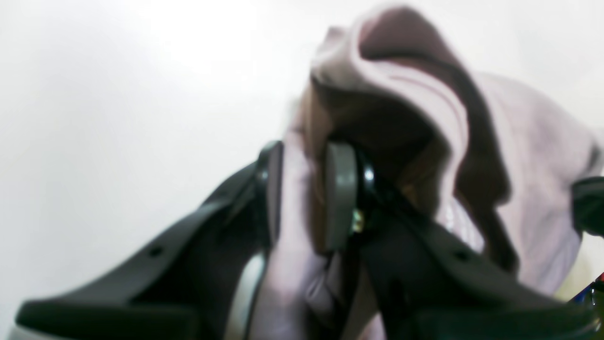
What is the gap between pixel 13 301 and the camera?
0.091m
